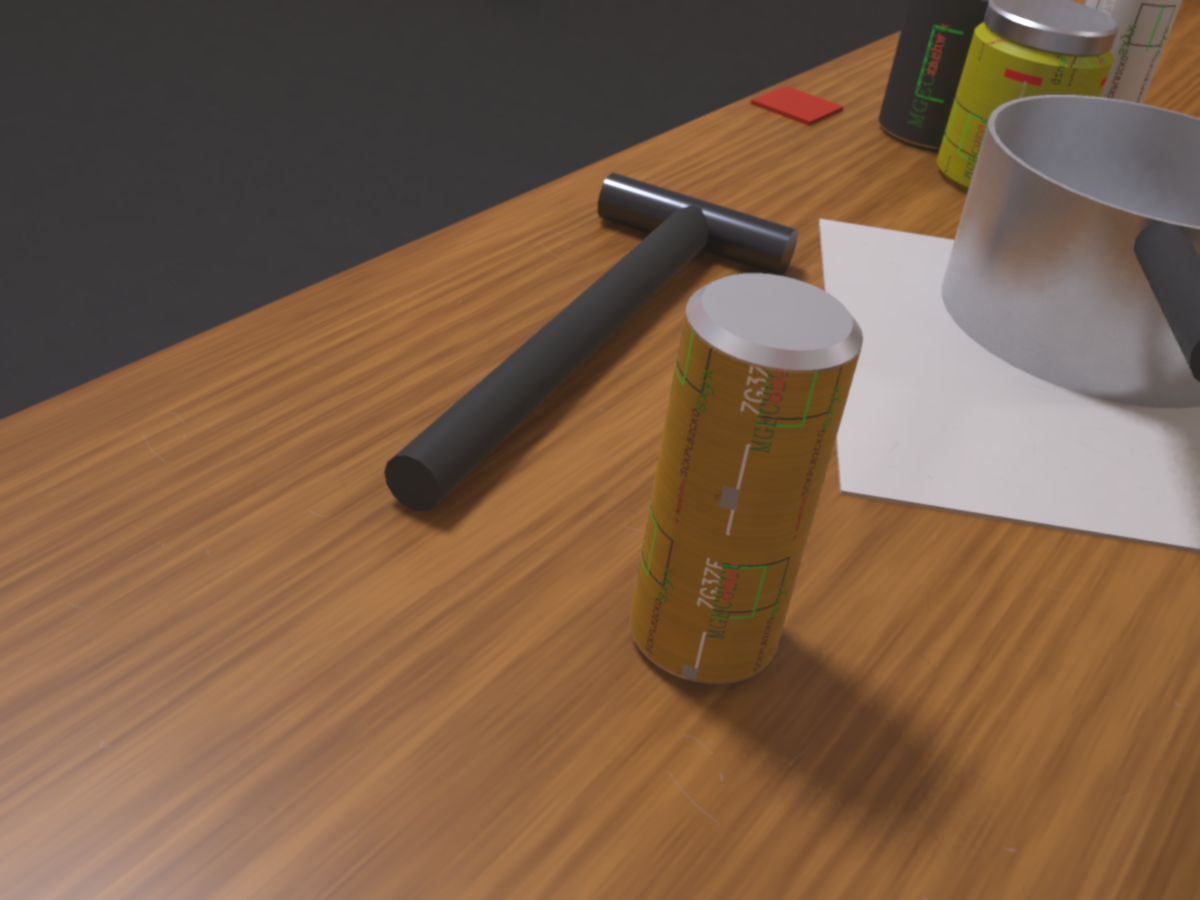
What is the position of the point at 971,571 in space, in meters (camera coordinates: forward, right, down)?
(0.493, 0.147, 0.048)

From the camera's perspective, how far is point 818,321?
1.195 ft

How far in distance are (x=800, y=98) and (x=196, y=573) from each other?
629 mm

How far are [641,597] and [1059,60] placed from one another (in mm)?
503

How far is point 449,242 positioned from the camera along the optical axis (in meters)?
0.668

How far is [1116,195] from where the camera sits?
71.6 cm

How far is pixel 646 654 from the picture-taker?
42.7 centimetres

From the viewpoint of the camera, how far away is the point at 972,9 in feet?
2.638

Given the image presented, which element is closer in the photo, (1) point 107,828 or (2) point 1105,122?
(1) point 107,828

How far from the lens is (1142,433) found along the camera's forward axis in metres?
0.590

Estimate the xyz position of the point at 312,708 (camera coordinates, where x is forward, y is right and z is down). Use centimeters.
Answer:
(39.7, -9.2, 8.2)

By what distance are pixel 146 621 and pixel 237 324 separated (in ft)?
0.643

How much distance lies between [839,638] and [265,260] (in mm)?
1928

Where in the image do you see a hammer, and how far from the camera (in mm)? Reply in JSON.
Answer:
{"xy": [582, 328], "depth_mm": 565}

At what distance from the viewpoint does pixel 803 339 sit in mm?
354

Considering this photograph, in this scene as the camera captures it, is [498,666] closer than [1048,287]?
Yes

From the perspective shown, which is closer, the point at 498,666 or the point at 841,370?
the point at 841,370

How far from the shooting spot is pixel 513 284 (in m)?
0.639
